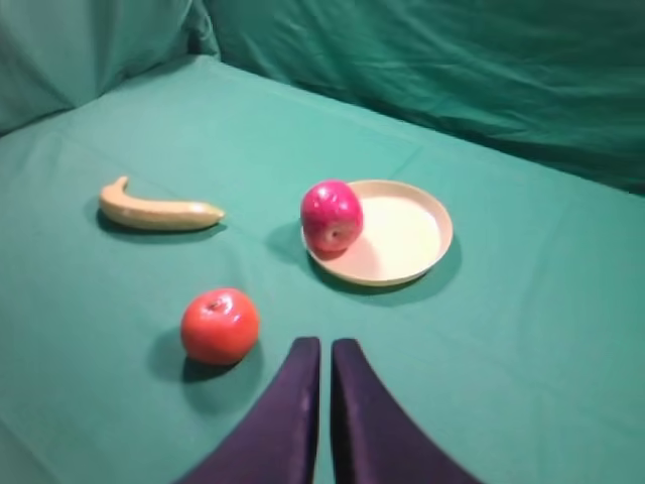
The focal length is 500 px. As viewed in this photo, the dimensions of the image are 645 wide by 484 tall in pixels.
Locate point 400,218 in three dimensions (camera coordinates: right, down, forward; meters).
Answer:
(0.095, -0.025, 0.660)

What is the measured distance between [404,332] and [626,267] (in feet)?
0.902

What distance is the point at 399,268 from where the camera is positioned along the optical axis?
0.594m

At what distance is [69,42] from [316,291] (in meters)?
0.616

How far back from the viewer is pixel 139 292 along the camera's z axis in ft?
1.907

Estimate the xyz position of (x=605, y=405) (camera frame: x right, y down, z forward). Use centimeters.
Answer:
(24.9, 15.0, 46.8)

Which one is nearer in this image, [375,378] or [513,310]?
[375,378]

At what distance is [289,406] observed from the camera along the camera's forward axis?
0.089m

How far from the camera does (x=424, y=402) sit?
0.472 meters

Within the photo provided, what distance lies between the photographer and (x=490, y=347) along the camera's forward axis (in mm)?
515

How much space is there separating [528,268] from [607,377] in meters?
0.145

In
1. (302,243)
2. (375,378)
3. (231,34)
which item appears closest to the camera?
(375,378)

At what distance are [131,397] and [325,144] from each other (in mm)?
473

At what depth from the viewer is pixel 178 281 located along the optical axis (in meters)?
0.592

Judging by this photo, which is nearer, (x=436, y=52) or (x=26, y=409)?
(x=26, y=409)

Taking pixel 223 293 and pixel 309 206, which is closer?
pixel 223 293

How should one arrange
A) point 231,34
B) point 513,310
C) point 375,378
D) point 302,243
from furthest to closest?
point 231,34 → point 302,243 → point 513,310 → point 375,378

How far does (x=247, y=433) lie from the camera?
3.19 inches

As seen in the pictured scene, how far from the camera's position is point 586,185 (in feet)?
2.324

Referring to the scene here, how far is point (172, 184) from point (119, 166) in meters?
0.103

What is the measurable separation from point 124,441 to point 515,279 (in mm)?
430

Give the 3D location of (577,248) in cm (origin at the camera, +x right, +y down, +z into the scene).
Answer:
(29.8, 1.2, 61.7)

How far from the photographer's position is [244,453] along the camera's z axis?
0.075 m
